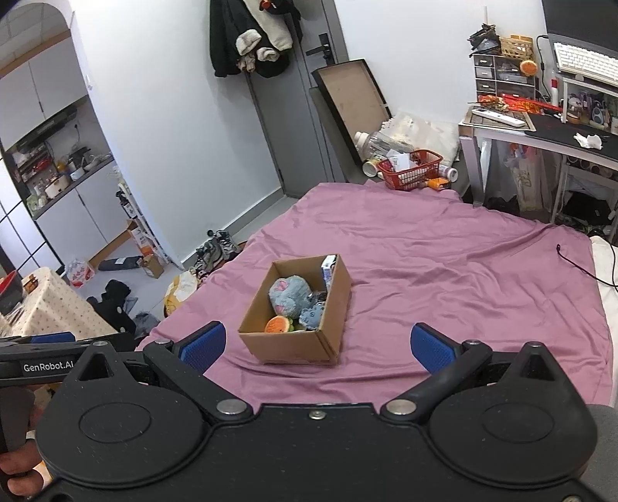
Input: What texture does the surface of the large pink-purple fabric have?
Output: Wrinkled, with soft creases
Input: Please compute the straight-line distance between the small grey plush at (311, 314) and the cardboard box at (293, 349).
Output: 7.4 cm
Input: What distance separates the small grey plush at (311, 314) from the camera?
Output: 49.2 cm
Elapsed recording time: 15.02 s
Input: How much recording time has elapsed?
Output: The elapsed recording time is 15.02 s.
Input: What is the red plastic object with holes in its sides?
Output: A basket
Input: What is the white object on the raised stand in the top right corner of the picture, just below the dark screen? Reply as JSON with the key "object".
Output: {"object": "keyboard"}
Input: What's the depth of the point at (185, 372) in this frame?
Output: 6.8 cm
